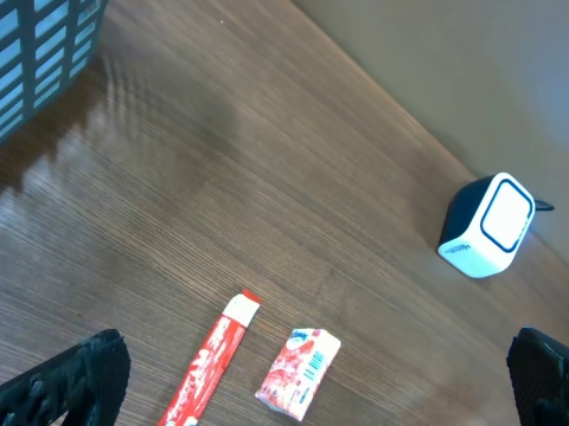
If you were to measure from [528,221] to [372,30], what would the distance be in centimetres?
32.9

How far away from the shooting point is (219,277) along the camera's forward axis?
36.8 centimetres

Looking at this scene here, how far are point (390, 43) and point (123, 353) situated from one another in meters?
0.51

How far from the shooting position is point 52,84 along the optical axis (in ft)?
0.95

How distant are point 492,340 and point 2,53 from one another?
1.931ft

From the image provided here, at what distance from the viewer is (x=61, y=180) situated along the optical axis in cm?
33.3

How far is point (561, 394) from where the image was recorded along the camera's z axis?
7.0cm

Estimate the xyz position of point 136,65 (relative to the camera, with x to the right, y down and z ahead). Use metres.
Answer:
(-0.143, -0.144, 0.390)

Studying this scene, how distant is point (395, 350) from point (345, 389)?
0.08 meters

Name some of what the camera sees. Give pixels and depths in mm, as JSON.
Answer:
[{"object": "scanner", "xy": [488, 225], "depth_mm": 466}]

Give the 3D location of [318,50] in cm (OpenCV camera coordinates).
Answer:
(4.6, -21.6, 50.7)

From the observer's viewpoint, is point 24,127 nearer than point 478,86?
Yes

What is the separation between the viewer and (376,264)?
455mm

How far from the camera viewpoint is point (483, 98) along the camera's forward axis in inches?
19.39

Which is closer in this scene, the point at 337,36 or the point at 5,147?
the point at 5,147

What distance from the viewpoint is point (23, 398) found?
6.8cm

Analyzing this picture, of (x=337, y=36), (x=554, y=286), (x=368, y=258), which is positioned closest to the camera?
(x=368, y=258)

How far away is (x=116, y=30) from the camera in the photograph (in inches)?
15.38
